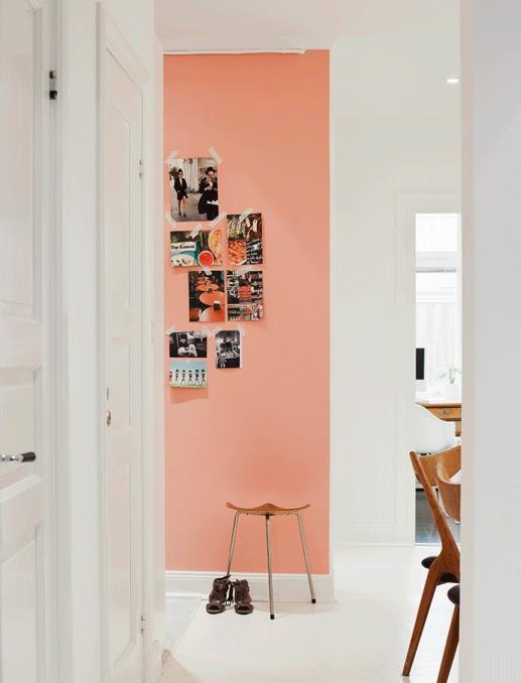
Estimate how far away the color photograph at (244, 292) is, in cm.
414.8
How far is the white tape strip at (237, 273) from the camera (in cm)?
415.2
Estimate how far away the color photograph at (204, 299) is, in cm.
416.0
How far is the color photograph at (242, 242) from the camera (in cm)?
414.8
